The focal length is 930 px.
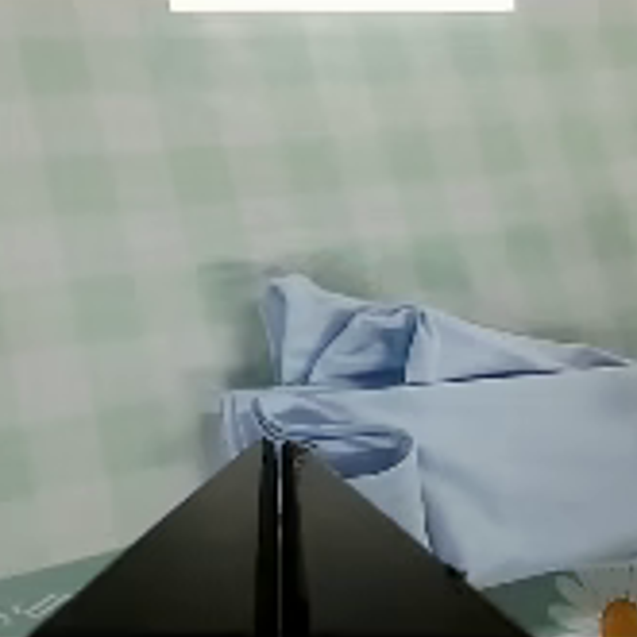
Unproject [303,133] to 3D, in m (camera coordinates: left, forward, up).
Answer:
(0.010, 0.620, 0.124)

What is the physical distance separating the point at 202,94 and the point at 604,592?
420 mm

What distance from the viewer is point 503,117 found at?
0.694 metres

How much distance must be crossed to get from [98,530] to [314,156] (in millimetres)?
279

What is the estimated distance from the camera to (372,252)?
0.616 metres

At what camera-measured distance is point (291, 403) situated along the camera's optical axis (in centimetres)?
56.2

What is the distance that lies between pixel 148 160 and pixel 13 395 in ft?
0.552

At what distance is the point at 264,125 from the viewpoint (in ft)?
2.000

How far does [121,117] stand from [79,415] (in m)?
0.188

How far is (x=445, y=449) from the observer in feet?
1.961

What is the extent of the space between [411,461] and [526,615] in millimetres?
132

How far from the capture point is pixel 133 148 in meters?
0.568

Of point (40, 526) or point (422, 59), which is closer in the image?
point (40, 526)

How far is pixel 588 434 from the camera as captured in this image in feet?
2.119

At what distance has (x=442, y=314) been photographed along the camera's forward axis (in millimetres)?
622

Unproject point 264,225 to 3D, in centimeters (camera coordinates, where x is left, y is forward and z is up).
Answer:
(3.4, 59.0, 5.9)

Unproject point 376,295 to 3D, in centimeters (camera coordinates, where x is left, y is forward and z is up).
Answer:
(-3.8, 60.9, 1.5)

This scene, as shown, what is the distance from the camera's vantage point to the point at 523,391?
0.633 meters

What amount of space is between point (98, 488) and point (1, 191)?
0.586 ft
